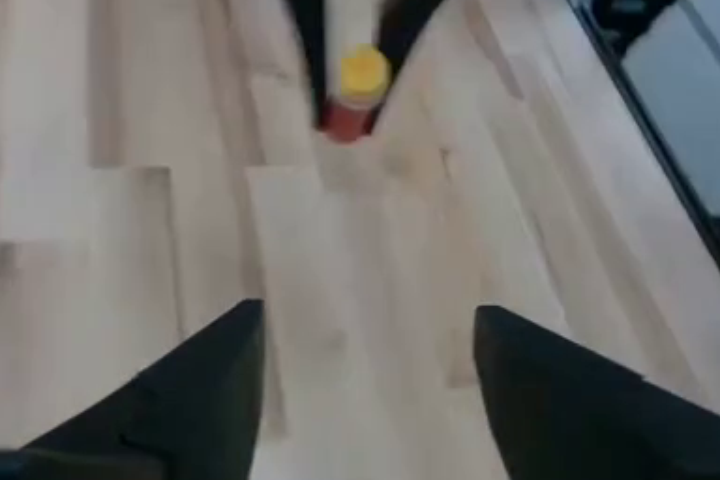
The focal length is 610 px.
(1) Euclidean distance, fingertips → the small bottle at [362, 66]? Report lengths in millimeters. Just the number.
Solution: 112
